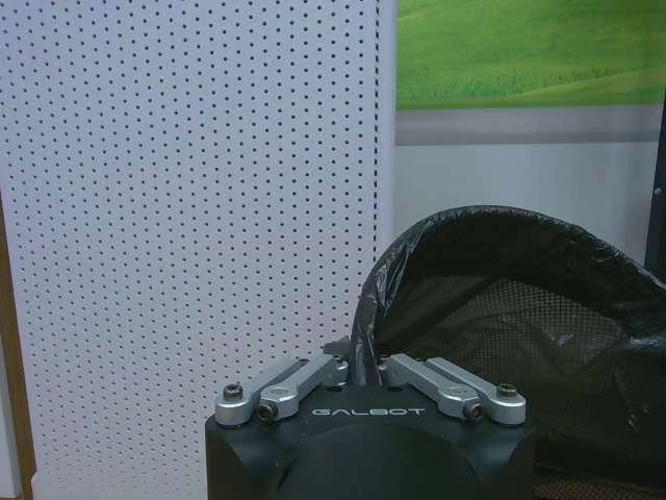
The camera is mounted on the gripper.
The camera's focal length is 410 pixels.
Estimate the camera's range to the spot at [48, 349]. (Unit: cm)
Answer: ~60.7 cm
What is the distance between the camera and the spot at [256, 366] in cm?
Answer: ~58.0 cm
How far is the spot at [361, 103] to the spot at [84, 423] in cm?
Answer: ~62.1 cm
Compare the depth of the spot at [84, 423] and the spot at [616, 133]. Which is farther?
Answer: the spot at [616, 133]
